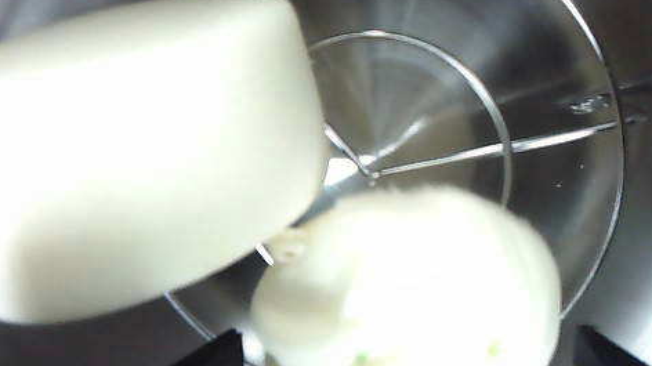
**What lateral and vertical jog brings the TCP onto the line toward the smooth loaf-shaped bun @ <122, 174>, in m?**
0.041 m left, 0.044 m up.

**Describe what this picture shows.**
Two pale, smooth buns, one loaf-shaped and one rounder, are seen from above with a round wire rack in a shiny metal container.

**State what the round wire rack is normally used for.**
Holding food for steaming or cooling

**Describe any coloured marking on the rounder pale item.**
It has small green specks near its lower edge.

